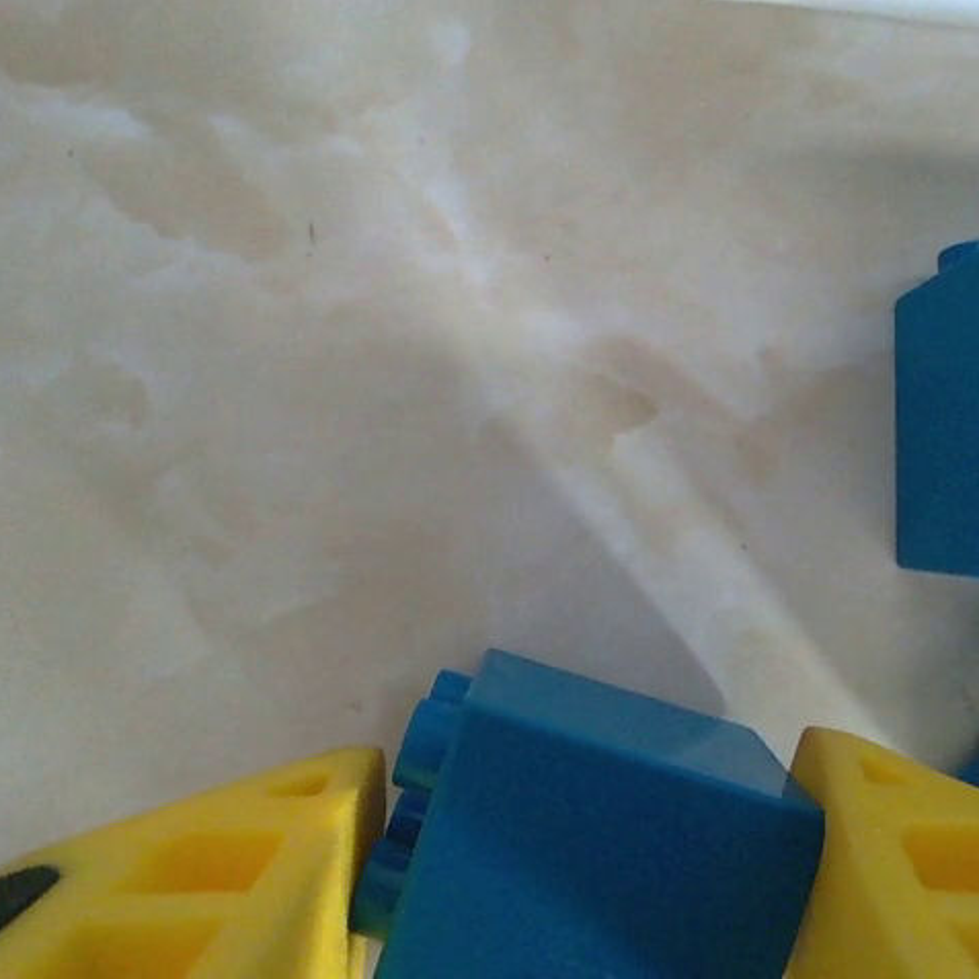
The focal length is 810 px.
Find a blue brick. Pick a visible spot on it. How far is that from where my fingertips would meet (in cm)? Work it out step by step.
Where the fingertips would meet: pixel (578, 788), depth ≈ 9.4 cm
Blue brick: pixel (594, 844), depth ≈ 7.8 cm
Forward = object depth − fingertip depth = 7.8 − 9.4 = -1.6 cm
Right of the fingertips ≈ 0.1 cm
Down from the fingertips ≈ 0.0 cm
Straight-line distance = √(forward² + right² + down²) = √((-1.6)² + 0.1² + 0.0²) = 1.6 cm
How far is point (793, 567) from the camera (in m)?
0.112
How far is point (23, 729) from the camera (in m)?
0.107
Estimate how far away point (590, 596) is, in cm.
11.1
